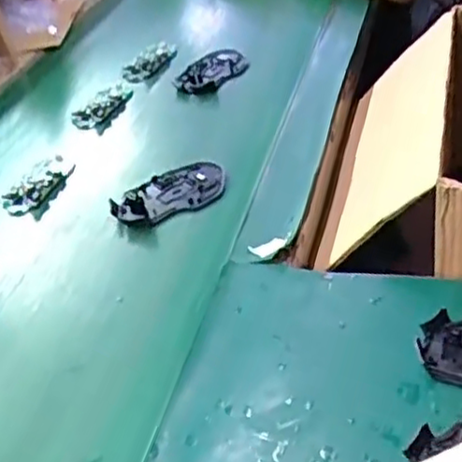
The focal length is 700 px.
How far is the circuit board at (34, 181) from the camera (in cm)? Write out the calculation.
Endpoints: (9, 214), (66, 158)
Physical size ≈ 8.3 cm
Apparent size = √((66 - 9)² + (214 - 158)²) = 80 px
Depth = focal length · physical size / apparent size = 700 · 8.3 / 80 = 72.6 cm
